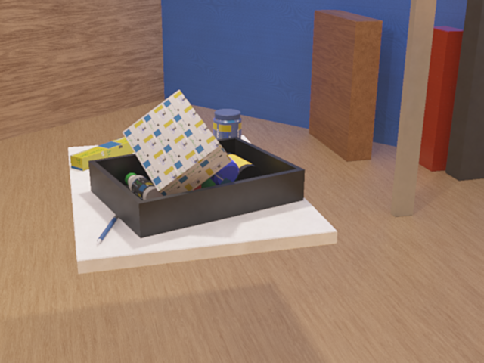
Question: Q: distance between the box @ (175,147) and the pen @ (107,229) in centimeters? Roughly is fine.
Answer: Around 22cm.

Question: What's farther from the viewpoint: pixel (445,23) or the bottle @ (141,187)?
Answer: I'd go with pixel (445,23).

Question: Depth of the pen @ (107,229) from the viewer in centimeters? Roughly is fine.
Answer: I'd say 129cm.

